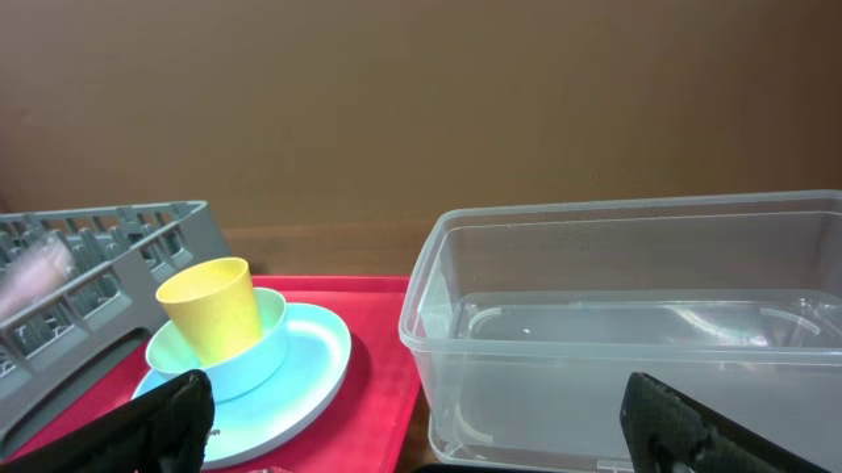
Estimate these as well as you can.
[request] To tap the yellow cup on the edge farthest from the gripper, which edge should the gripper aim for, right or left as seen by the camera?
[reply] left
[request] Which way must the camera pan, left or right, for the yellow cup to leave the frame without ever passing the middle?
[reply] right
